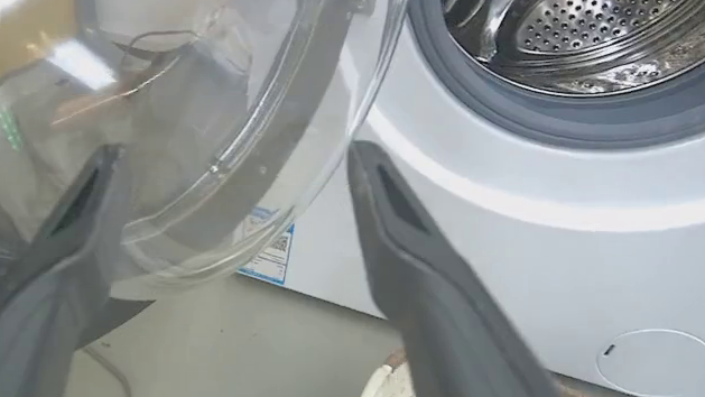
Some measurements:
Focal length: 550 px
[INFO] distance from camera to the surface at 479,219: 24 inches
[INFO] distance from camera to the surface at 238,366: 26 inches
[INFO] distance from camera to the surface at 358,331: 29 inches
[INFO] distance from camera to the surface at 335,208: 25 inches
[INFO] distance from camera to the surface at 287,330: 28 inches
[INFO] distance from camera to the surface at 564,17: 32 inches
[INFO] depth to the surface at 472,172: 23 inches
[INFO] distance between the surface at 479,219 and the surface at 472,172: 2 inches
